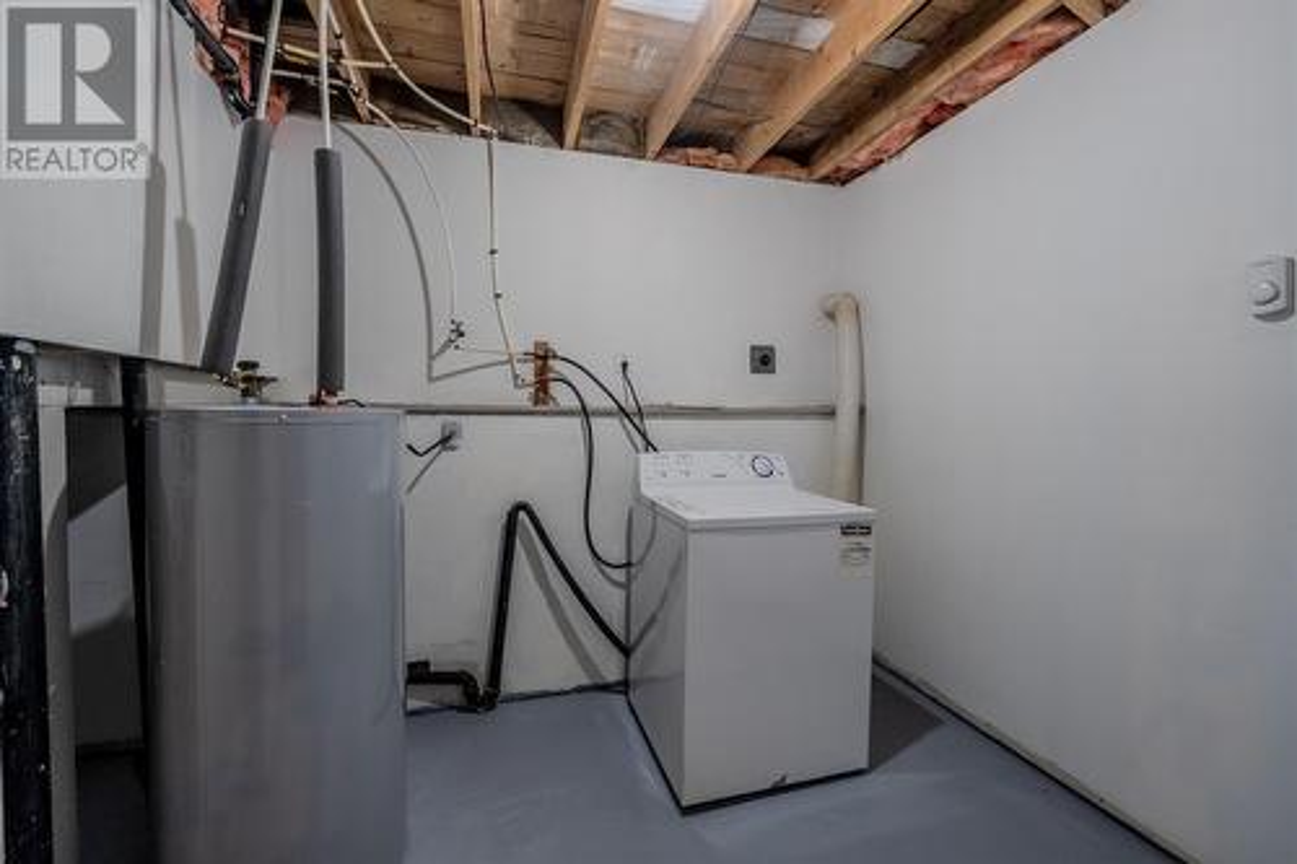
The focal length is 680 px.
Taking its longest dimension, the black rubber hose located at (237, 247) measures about 1.9 feet.
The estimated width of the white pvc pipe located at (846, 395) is 0.3 feet.
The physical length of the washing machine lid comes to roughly 2.3 feet.
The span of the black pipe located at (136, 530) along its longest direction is 3.3 feet.
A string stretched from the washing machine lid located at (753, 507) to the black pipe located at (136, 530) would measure 5.3 feet.
